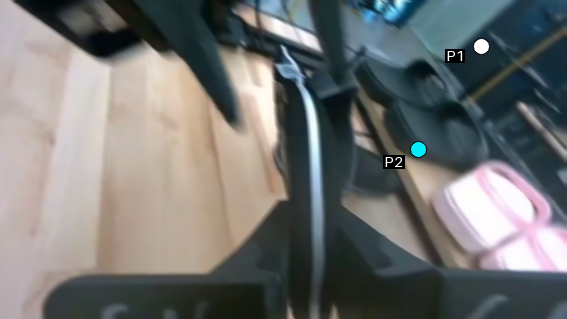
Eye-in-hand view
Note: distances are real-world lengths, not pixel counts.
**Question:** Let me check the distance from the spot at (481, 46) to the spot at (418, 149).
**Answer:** 364.7 cm

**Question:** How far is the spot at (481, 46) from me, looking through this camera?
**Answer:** 312.4 cm

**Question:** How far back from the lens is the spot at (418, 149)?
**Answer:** 35.9 cm

